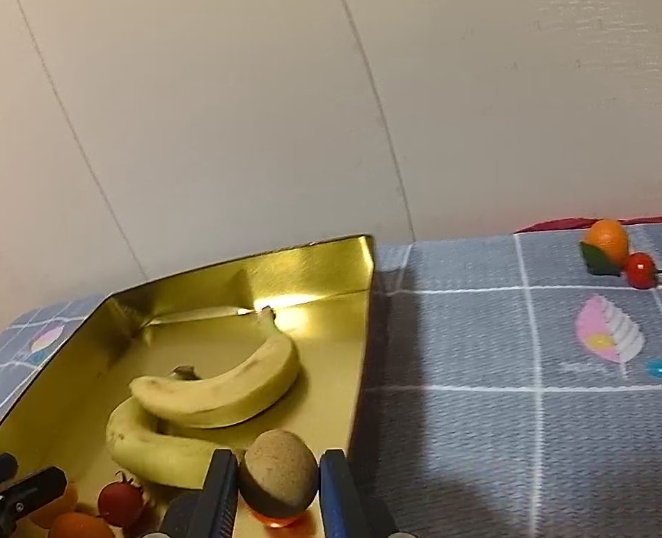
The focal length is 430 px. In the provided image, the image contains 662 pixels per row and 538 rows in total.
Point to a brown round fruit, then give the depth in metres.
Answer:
(278, 470), 0.104 metres

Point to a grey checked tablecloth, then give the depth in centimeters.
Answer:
(599, 453), 17.0 centimeters

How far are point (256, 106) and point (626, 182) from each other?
15.20 inches

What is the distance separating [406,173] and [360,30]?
151 millimetres

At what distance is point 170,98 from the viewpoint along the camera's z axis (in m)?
0.446

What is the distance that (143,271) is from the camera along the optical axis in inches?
23.50

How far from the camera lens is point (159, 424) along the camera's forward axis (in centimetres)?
27.0

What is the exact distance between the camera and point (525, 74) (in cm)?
33.9

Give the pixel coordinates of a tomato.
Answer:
(642, 271)

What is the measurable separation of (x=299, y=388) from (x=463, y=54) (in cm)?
32.4

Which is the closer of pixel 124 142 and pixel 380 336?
pixel 380 336

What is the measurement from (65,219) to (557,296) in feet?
2.176

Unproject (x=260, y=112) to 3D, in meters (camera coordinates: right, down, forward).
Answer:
(-0.070, -0.169, 0.432)

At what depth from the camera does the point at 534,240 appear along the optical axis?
14.21 inches

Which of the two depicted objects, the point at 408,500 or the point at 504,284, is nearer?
the point at 408,500

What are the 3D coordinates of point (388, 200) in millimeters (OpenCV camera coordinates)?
(61, -73, 447)

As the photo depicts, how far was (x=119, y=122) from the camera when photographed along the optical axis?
477 millimetres

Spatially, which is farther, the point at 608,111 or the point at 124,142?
the point at 124,142

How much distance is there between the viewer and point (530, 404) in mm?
212

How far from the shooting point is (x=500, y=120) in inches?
14.58
